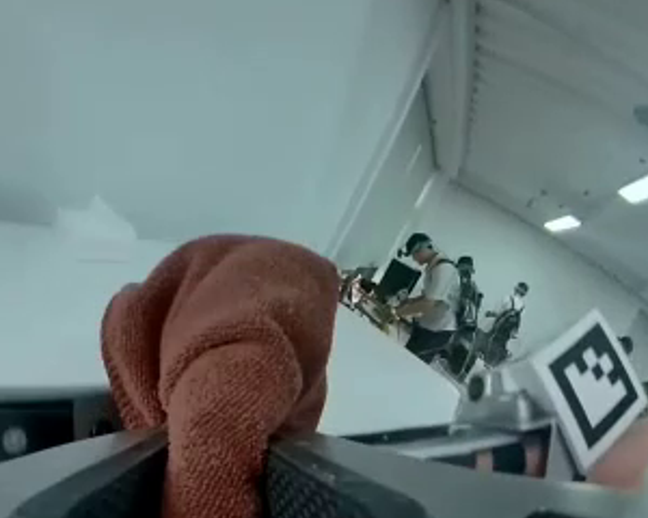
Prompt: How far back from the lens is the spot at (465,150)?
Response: 178.3 inches.

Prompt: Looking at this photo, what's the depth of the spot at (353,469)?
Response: 2.9 inches.

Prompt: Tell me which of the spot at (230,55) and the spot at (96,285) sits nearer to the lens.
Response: The spot at (96,285).

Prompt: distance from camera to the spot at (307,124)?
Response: 43.4 inches.

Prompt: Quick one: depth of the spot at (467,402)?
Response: 9.0 inches.

